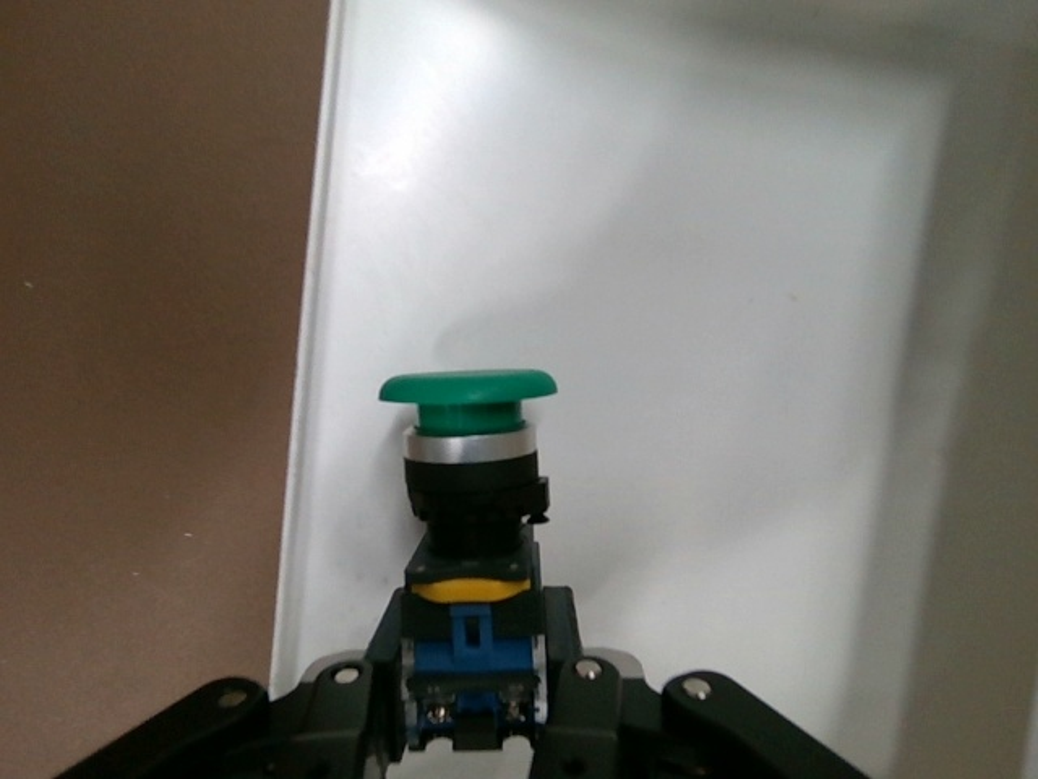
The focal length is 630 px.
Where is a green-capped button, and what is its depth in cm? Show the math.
Position in the image: (459, 401)
Opposite edges: (467, 372), (470, 434)
Apparent span = √((470 − 467)² + (434 − 372)²) = 62 px
Physical span ≈ 1.3 cm
Distance = focal length × physical span ÷ apparent span = 630 × 1.3 ÷ 62 = 13.2 cm
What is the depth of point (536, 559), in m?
0.142
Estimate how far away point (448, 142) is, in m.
0.171
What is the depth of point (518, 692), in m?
0.122
